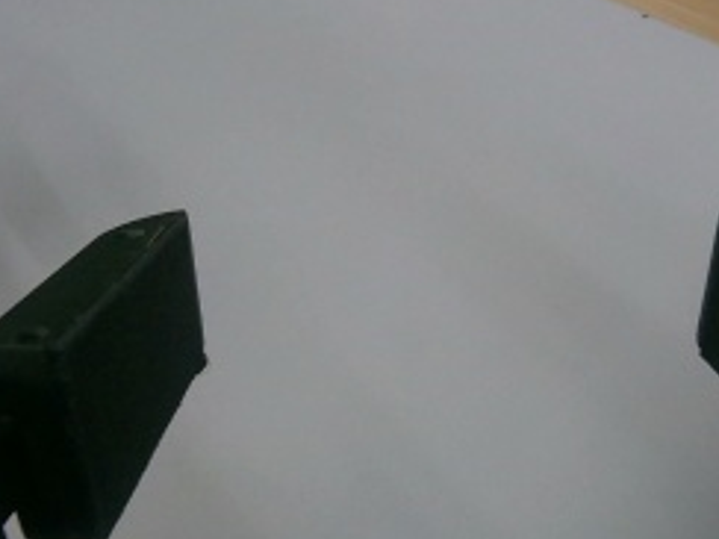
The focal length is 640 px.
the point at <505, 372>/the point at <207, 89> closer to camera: The point at <505, 372>
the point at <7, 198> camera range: 0.376 m
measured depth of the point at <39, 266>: 0.343 m
